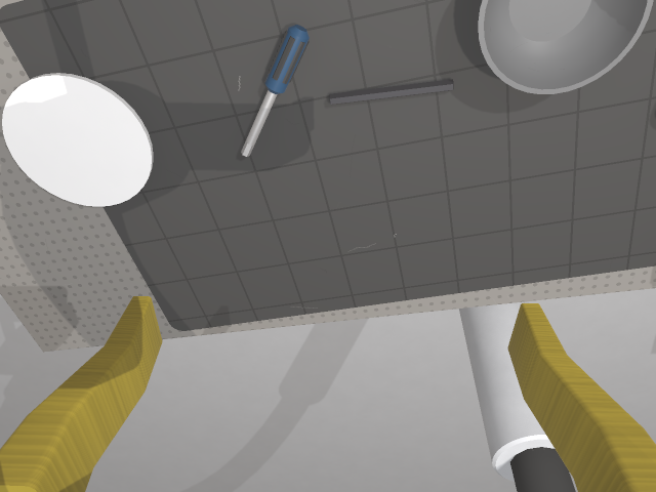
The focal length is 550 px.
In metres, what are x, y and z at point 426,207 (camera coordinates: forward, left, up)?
(0.404, -0.072, 0.028)

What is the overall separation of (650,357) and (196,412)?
1332mm

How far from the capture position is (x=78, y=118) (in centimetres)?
36.5

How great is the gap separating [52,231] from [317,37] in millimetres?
255

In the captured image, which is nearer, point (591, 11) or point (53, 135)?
point (591, 11)

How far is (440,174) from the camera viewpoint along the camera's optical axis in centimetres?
38.7

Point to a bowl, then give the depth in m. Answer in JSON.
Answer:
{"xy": [558, 40], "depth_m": 0.323}

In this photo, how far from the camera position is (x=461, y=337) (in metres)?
1.492

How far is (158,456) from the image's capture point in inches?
75.14

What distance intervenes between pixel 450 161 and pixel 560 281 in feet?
0.486

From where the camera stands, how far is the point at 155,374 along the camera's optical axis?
1.633 meters

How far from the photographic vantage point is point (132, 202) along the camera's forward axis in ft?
1.345

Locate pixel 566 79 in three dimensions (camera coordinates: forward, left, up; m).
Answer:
(0.318, -0.137, 0.095)

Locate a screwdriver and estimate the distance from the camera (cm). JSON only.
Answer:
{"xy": [279, 77], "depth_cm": 33.3}

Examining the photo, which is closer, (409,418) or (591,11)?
(591,11)

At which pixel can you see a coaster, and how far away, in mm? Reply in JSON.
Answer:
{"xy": [77, 139], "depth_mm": 375}

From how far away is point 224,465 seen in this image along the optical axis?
6.335 feet

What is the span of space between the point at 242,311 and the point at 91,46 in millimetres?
235

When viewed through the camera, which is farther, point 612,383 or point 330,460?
point 330,460

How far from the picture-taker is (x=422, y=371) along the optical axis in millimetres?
1584
